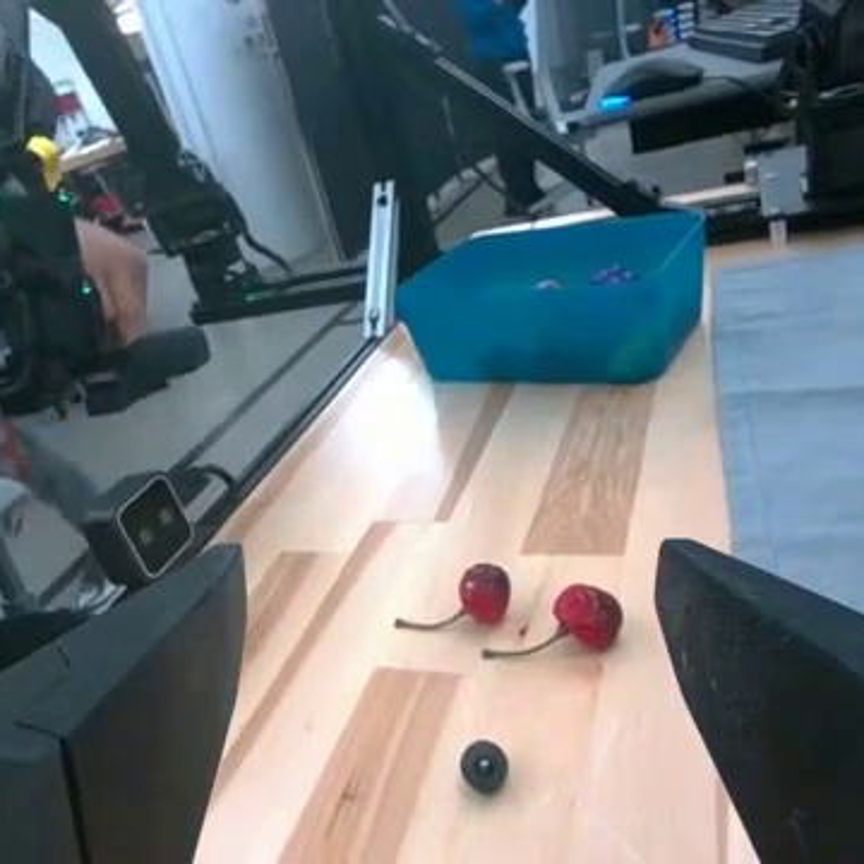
How far apart are the fingertips and the dark berry at (486, 766)?
[A] 0.17 m [B] 0.50 m [C] 0.35 m [D] 0.25 m
A
